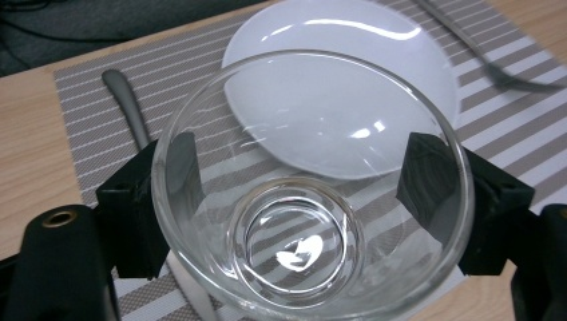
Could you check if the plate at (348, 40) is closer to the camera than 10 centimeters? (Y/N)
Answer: N
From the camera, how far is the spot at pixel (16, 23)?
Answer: 126.1 centimeters
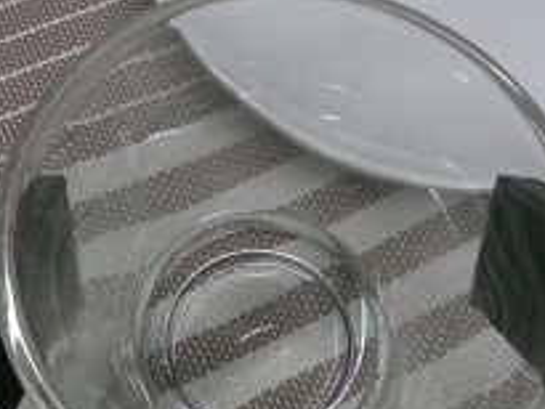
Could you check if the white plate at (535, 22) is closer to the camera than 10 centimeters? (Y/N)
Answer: N
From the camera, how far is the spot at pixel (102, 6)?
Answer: 18.1 centimeters
